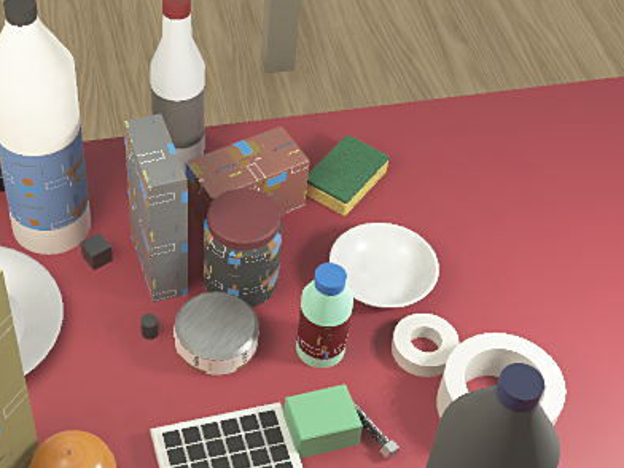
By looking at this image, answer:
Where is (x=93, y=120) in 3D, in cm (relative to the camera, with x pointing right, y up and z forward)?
(-49.5, 25.9, 256.7)

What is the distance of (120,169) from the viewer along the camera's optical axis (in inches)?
52.13

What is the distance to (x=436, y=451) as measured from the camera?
34.06 inches

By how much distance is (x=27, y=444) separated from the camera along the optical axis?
1013 mm

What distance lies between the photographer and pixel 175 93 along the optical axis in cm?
123.1

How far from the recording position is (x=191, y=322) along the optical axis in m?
1.149

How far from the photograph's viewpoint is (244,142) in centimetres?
126.0

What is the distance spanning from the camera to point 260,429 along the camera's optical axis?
43.33 inches

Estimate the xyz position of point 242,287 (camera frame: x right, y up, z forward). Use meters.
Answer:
(-0.071, -0.055, 1.174)

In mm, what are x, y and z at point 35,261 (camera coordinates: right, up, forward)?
(-293, -30, 1198)

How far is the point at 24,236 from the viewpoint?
48.04 inches

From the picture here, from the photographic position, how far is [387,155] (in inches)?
52.53
